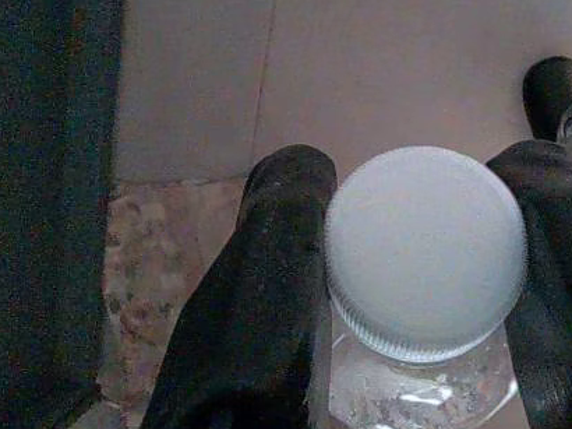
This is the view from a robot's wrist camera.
A gripper closing on the white cap needs an opening of about 2.7 cm.
